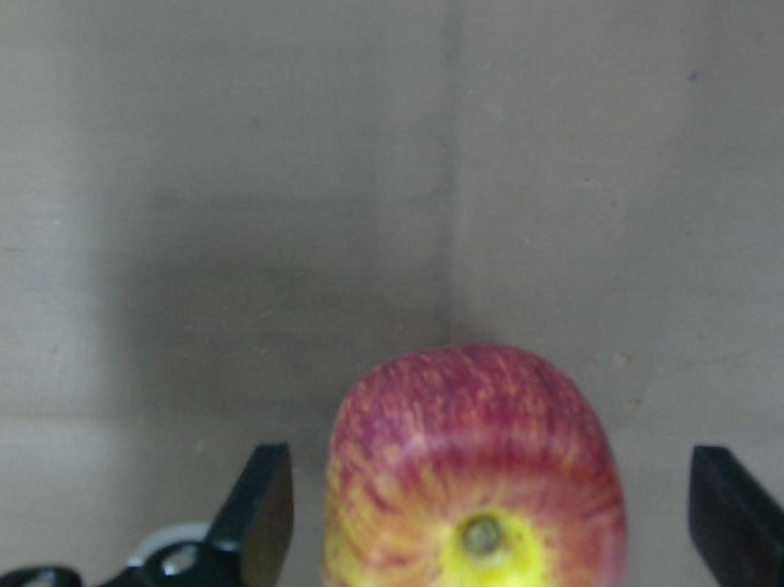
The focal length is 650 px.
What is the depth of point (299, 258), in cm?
19.1
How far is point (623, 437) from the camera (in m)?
0.200
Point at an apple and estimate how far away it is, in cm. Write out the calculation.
Location: (473, 478)
Edges: (327, 465), (614, 465)
Span in pixels = 614 - 327 = 287 px
True span ~ 6.6 cm
Depth = focal length * true span / span in pixels = 650 * 6.6 / 287 = 14.9 cm
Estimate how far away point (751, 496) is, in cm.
12.1
